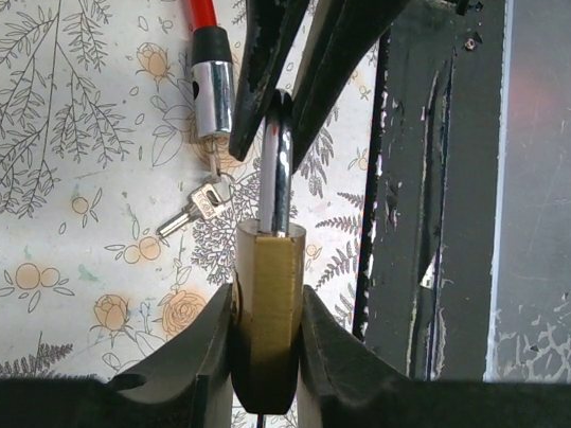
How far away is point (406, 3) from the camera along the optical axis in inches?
3.14

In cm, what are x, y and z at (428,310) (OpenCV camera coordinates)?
(10.4, 7.1, 33.3)

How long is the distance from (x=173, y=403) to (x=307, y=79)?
0.233ft

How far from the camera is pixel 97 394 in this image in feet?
0.107

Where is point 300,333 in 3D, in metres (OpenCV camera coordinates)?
(0.003, 0.027, 0.103)

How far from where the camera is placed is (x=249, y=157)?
0.915ft

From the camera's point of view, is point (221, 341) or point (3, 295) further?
point (3, 295)

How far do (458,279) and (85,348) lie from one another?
26.3cm

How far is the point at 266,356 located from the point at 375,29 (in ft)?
0.227

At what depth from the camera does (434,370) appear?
329 millimetres

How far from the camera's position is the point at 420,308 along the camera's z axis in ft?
1.083

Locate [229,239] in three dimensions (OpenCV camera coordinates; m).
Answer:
(-0.033, 0.016, 0.269)

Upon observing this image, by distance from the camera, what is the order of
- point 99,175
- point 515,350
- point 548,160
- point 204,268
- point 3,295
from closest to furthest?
point 3,295, point 99,175, point 204,268, point 515,350, point 548,160

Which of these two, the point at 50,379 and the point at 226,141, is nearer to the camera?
the point at 50,379

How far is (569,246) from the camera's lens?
415 millimetres

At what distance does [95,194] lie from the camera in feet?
0.776

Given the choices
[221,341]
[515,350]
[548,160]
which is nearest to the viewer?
[221,341]

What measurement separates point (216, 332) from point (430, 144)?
0.290m

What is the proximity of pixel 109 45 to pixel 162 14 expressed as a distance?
0.121 ft

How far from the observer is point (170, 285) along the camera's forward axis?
0.250 metres

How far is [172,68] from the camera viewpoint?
0.262 m

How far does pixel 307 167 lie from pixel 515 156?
20.3 centimetres

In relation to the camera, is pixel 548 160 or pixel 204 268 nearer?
pixel 204 268
